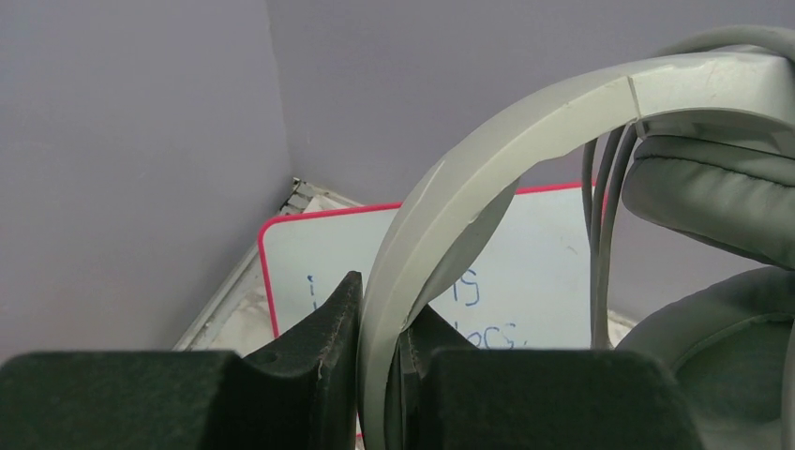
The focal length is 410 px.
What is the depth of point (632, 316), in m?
0.691
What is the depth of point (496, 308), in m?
0.517
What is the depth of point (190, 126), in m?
0.454
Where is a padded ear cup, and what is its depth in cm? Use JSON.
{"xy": [712, 192], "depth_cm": 10.4}
